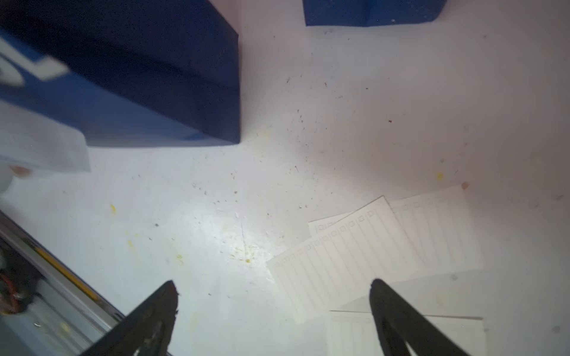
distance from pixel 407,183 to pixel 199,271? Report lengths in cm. 25.1cm.
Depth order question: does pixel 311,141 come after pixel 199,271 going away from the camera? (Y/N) N.
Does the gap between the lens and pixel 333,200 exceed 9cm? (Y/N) Y.
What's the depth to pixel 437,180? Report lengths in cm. 18.4cm.
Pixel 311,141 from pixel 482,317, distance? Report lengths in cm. 21.5cm.
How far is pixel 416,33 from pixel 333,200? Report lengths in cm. 16.6cm.
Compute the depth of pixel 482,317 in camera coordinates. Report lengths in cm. 17.8cm.
